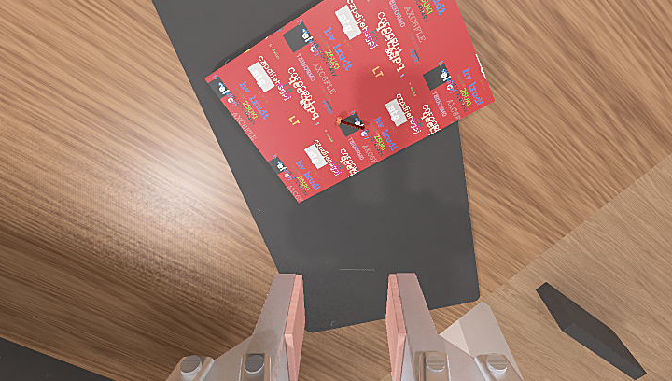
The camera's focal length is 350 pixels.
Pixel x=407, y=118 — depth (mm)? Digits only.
279

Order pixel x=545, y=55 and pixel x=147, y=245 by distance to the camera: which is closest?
pixel x=545, y=55

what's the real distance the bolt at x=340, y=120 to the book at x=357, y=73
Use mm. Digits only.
38

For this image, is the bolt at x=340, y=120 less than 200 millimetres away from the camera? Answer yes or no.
No.

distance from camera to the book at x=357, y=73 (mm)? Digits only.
263

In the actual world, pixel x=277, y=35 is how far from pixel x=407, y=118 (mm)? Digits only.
116

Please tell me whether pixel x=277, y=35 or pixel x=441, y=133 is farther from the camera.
pixel x=441, y=133

